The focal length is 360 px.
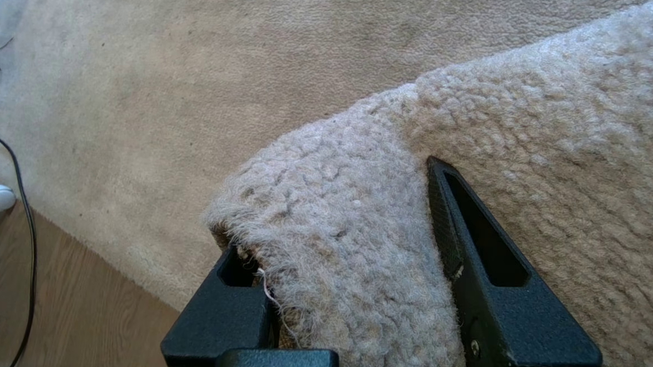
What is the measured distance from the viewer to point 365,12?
43.4 cm

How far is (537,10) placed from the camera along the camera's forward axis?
1.082 feet

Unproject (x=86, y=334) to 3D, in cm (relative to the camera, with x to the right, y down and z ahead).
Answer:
(-40.6, 25.7, 59.8)

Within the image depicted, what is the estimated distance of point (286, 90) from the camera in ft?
1.55

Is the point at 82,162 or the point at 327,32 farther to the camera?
the point at 82,162

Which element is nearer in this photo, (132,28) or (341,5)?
(341,5)

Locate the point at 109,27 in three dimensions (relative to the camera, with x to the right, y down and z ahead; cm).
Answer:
(-46.4, -33.5, 77.5)

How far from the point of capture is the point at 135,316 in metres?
0.54

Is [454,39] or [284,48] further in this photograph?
[284,48]

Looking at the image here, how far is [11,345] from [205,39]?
735 mm

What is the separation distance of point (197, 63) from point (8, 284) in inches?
26.74

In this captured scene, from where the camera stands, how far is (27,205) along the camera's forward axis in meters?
0.81

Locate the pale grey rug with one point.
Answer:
(527,128)

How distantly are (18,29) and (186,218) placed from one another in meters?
1.02

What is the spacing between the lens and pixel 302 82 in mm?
461

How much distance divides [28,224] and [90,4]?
523mm

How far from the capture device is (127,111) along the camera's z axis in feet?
2.20

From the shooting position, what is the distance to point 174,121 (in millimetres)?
587
